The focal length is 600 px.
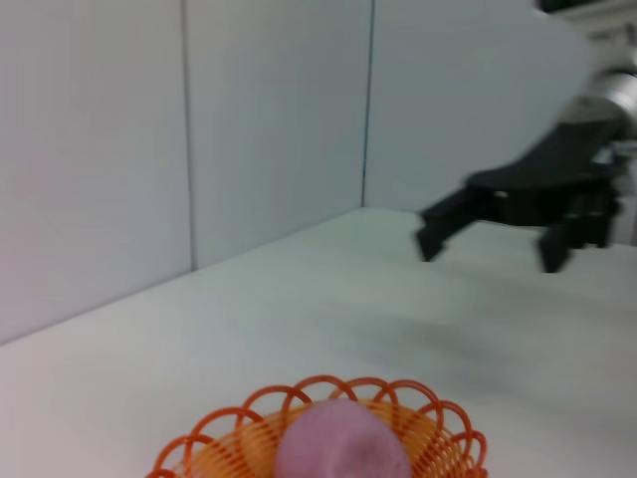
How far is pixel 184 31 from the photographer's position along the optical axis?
1.867ft

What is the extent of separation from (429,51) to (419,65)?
0.074 ft

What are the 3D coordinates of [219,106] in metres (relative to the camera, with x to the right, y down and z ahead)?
(-0.095, -0.140, 0.626)

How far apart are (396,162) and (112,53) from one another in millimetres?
495

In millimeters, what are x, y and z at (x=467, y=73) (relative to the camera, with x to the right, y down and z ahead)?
(210, -229, 827)

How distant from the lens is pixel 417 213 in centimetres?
90.5

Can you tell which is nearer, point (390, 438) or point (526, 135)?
point (390, 438)

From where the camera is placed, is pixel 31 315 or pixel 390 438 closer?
pixel 390 438

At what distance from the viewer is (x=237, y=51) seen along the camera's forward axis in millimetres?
636

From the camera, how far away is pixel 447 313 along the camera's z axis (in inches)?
21.45

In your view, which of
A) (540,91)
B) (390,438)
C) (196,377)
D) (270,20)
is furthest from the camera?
(540,91)

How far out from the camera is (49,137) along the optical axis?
1.545 feet

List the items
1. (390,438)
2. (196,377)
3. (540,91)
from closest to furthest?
(390,438)
(196,377)
(540,91)

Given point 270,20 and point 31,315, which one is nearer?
point 31,315

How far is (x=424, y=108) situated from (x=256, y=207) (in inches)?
12.30

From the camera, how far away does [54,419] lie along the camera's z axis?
1.229 ft

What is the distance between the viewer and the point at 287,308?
0.550 metres

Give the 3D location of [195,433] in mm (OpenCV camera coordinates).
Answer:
(-56, 92, 291)

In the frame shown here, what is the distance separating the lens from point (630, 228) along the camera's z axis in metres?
0.795

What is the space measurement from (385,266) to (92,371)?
341mm

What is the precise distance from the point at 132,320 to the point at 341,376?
0.645ft

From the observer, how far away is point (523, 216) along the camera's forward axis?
384mm

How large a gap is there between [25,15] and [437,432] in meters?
0.395
